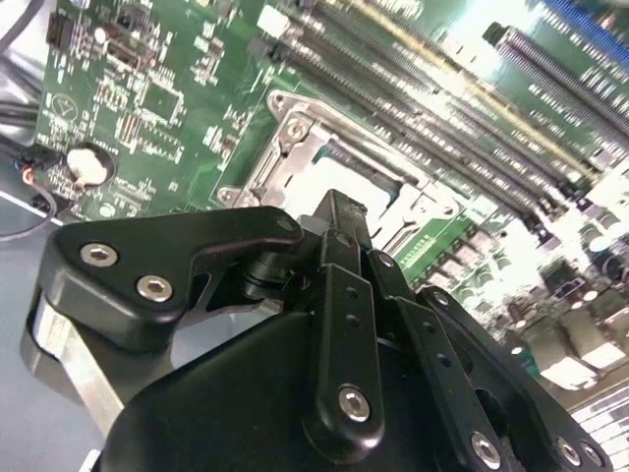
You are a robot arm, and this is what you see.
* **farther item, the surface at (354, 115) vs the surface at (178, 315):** The surface at (354, 115)
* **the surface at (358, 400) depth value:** 0.066 m
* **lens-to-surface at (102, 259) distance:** 0.073 m
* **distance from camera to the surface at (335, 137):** 0.173 m
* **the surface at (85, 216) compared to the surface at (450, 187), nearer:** The surface at (450, 187)
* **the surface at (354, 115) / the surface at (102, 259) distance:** 0.125 m
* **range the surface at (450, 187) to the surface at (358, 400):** 0.140 m
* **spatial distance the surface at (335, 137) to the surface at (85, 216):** 0.151 m
